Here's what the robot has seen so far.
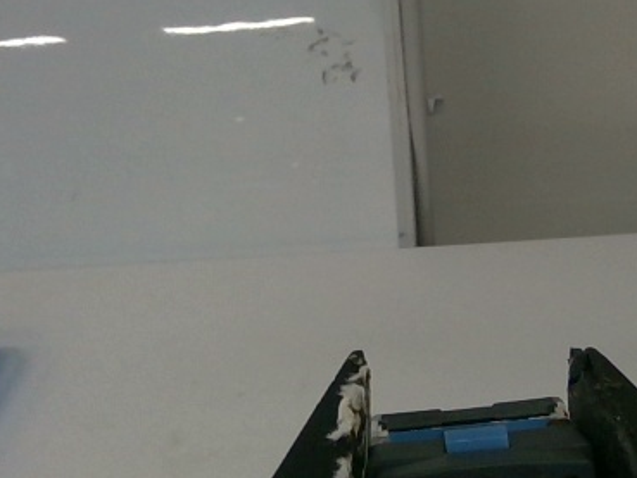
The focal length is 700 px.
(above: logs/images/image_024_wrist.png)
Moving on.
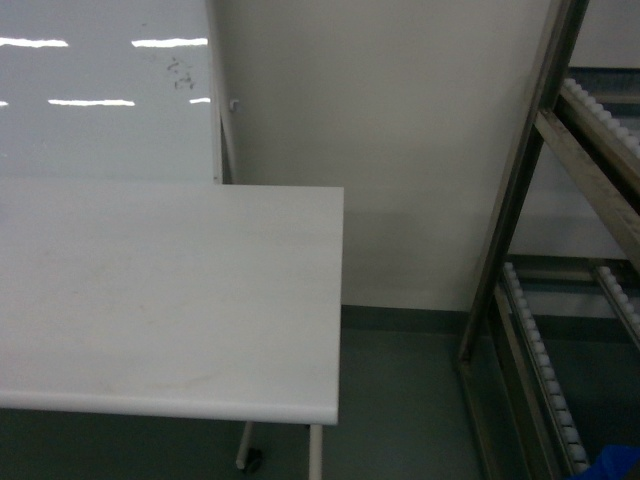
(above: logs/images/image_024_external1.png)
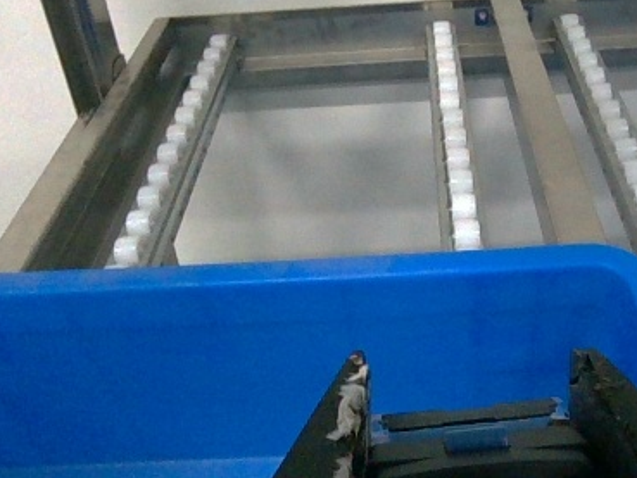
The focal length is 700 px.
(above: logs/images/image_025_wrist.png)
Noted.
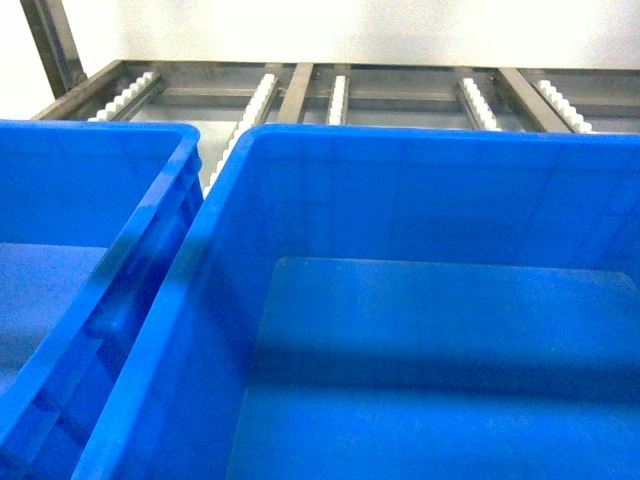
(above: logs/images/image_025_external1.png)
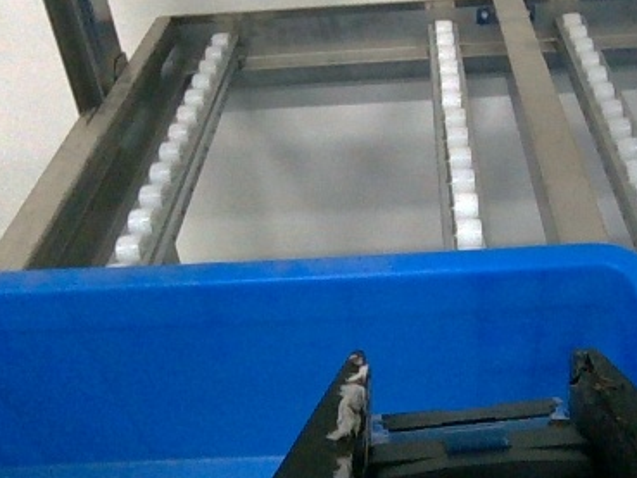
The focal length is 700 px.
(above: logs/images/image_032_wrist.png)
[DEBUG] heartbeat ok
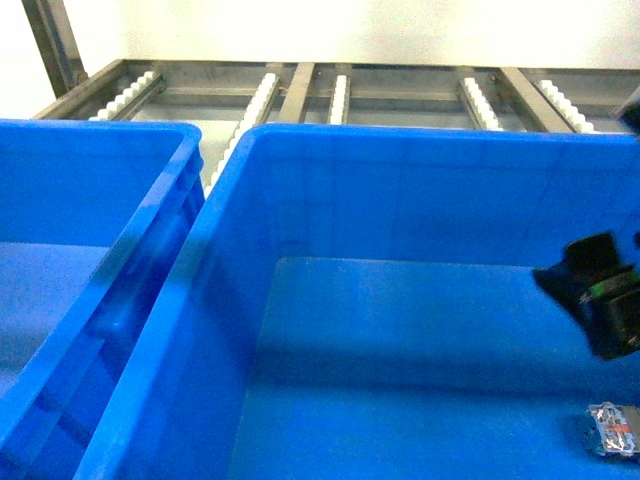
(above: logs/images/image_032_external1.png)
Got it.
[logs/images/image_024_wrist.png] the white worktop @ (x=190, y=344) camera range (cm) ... 66.5
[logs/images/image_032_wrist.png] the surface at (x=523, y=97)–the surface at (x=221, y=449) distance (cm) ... 46.8
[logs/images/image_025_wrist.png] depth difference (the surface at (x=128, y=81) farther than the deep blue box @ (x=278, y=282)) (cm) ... 49.9
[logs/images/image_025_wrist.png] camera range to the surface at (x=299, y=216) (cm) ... 111.5
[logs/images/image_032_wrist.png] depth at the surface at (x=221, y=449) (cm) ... 43.9
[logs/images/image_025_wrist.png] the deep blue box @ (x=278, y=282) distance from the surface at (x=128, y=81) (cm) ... 57.4
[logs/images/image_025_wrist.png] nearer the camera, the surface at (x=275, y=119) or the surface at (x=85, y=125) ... surface at (x=85, y=125)
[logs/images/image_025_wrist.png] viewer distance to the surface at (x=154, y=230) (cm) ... 68.7
